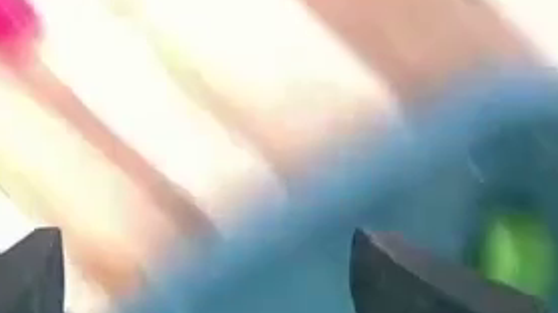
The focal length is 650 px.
Question: How far from the camera would you say point (508, 277) is?
[a] 24.3 centimeters
[b] 15.5 centimeters
Answer: [a] 24.3 centimeters

Question: How far from the camera would you say point (306, 253) is?
[a] 27.2 centimeters
[b] 18.7 centimeters
[c] 39.5 centimeters
[d] 12.9 centimeters
Answer: [a] 27.2 centimeters

Question: How far from the camera would you say point (7, 77) is?
[a] 12.0 centimeters
[b] 26.5 centimeters
[c] 5.5 centimeters
[d] 58.2 centimeters
Answer: [b] 26.5 centimeters

Question: How far from the camera would you say point (530, 275) is?
[a] 40.6 centimeters
[b] 24.2 centimeters
Answer: [b] 24.2 centimeters

Question: How far from the camera would you say point (436, 141) is?
[a] 6.5 centimeters
[b] 24.8 centimeters
[c] 12.7 centimeters
[d] 48.7 centimeters
Answer: [b] 24.8 centimeters

